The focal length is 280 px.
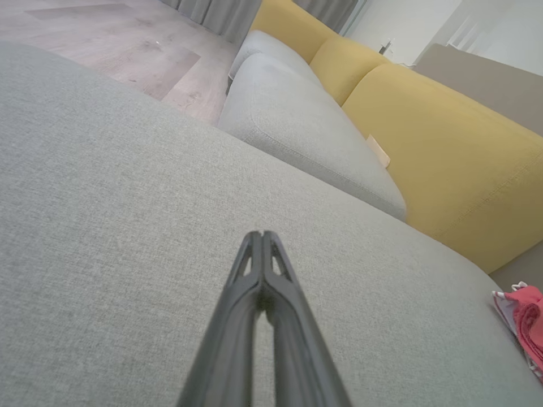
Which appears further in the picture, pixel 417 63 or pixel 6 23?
pixel 417 63

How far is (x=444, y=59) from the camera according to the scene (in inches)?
60.13

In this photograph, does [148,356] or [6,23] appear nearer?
[148,356]

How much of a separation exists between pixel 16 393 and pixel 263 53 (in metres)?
1.712

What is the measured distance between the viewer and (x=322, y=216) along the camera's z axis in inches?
14.36

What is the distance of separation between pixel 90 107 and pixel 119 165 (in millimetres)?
102

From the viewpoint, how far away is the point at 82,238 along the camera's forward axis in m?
0.175

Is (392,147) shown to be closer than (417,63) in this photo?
Yes

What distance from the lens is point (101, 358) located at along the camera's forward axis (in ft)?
0.448

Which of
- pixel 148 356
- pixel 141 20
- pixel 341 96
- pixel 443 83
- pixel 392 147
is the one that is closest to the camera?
pixel 148 356

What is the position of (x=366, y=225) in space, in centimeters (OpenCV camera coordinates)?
(14.2, 3.4, 42.1)

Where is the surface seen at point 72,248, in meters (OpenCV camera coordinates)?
(-0.126, 0.028, 0.167)

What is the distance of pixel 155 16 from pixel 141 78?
152.7cm

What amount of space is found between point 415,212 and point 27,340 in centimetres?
92.0

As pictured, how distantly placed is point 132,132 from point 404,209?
0.762m

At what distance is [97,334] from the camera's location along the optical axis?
143mm

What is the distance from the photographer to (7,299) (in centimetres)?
13.1

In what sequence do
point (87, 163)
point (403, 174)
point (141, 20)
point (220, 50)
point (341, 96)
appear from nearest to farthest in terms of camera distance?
point (87, 163), point (403, 174), point (341, 96), point (141, 20), point (220, 50)

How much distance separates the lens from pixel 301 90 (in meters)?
1.072

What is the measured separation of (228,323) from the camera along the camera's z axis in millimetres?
63

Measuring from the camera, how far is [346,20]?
3.271 m

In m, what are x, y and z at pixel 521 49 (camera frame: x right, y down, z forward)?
(1.277, -0.790, 1.420)

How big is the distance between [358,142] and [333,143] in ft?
0.785
